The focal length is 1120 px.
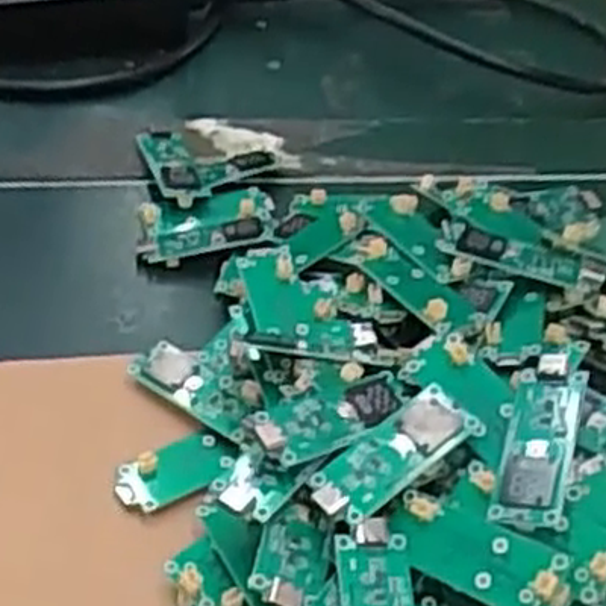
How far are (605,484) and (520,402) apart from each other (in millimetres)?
35

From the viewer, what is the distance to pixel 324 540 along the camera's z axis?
0.989 feet

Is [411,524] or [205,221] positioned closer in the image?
[411,524]

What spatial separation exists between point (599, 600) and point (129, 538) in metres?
0.129

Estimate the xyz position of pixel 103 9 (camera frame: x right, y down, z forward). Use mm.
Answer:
(-87, -129, 482)

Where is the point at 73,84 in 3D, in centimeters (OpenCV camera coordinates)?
(-9.8, -9.3, 46.9)

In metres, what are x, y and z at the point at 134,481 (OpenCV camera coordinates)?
(-0.050, 0.053, 0.330)

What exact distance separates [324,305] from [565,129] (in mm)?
187

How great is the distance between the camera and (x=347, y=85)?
1.631 feet

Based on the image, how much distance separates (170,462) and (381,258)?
0.318ft

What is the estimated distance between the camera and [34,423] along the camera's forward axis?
0.348m

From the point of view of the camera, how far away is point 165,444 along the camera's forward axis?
1.118 ft

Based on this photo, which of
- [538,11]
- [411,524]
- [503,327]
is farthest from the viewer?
[538,11]

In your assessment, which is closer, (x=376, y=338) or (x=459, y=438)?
(x=459, y=438)

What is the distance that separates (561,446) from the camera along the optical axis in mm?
303

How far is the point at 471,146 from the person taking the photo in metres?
0.490

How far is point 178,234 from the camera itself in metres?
0.410

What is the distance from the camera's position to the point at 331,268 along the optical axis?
375mm

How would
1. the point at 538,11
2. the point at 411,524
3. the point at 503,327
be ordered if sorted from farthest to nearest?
1. the point at 538,11
2. the point at 503,327
3. the point at 411,524

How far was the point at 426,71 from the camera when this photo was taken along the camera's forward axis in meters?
0.502

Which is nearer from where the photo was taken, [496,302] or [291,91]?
[496,302]

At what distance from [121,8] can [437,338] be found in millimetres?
236
